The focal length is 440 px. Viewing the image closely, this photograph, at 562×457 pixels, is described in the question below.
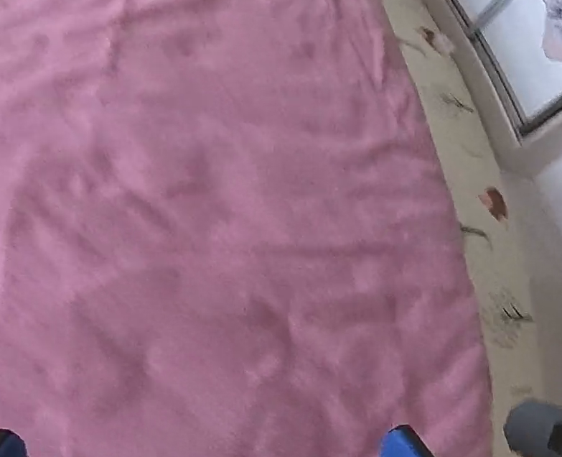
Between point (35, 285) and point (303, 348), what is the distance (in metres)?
0.203

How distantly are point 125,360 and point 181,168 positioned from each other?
0.162 metres

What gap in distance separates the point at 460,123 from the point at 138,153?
1.391 meters

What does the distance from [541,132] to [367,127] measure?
3.915 ft

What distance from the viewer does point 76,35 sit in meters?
0.378

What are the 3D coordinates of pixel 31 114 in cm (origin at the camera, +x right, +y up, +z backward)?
(-20.6, 10.7, -32.7)

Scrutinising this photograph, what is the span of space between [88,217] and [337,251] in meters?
0.204

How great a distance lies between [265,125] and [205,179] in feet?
0.294

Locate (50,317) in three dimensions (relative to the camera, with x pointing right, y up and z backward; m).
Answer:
(-0.155, -0.057, -0.265)

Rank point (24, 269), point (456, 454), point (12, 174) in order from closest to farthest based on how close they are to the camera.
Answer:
point (24, 269)
point (12, 174)
point (456, 454)

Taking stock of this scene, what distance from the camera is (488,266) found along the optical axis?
4.037 ft

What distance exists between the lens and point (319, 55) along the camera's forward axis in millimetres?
485

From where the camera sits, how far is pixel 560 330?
1311 mm

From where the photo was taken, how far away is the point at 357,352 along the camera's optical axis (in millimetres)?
344

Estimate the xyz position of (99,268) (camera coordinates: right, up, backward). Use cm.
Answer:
(-12.8, -2.6, -29.3)

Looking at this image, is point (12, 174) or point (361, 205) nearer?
point (12, 174)

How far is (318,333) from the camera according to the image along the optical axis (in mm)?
337

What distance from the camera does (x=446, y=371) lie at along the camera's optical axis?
14.78 inches

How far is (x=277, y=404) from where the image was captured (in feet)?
0.977

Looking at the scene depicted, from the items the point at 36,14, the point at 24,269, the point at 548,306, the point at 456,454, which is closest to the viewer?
the point at 24,269

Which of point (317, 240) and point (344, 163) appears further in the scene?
point (344, 163)

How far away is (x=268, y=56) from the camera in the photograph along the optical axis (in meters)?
0.452

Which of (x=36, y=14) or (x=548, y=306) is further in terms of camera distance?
(x=548, y=306)
